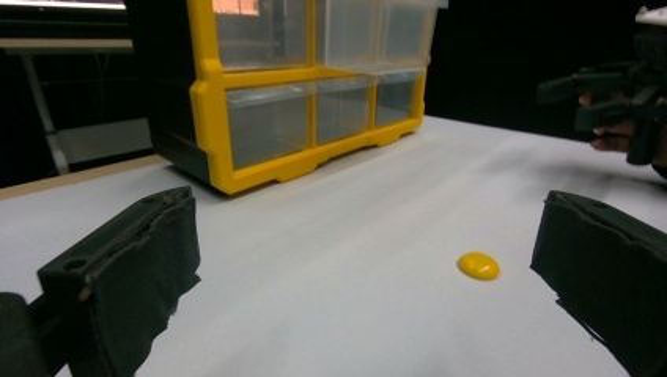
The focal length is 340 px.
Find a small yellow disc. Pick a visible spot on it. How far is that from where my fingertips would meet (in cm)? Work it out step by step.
Where the fingertips would meet: pixel (364, 208), depth ≈ 11.2 cm
Small yellow disc: pixel (475, 263), depth ≈ 24.9 cm
Forward = object depth - fingertip depth = 24.9 - 11.2 = 13.7 cm
Right of the fingertips ≈ 9.5 cm
Down from the fingertips ≈ 4.9 cm
Straight-line distance = sqrt(forward^2 + right^2 + down^2) = sqrt(13.7^2 + 9.5^2 + 4.9^2) = 17.4 cm
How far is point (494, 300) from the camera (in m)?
0.222
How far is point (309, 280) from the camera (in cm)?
23.5
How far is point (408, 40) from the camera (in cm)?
45.3
